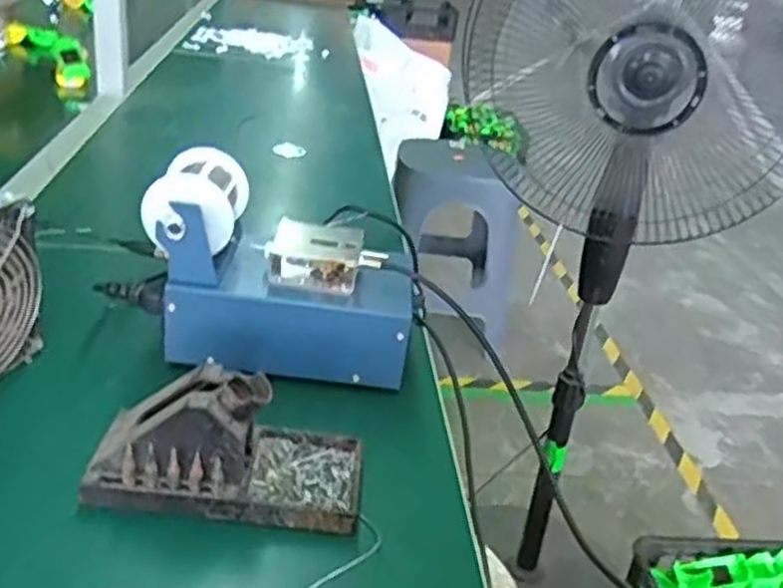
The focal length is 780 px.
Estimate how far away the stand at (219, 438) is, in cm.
47.4
